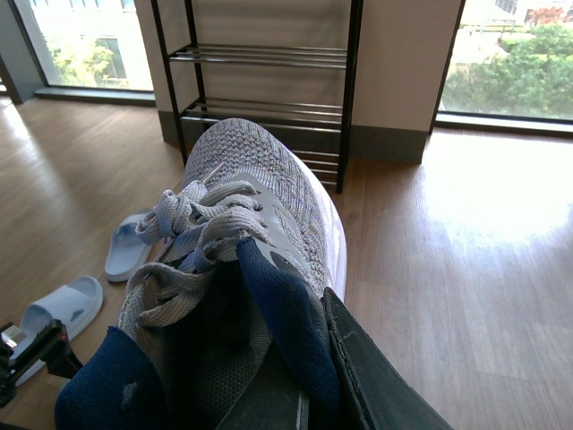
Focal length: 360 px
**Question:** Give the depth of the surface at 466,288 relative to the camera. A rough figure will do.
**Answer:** 76 centimetres

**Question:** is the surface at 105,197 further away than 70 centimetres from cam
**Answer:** Yes

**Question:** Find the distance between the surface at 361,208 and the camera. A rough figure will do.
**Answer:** 100 centimetres

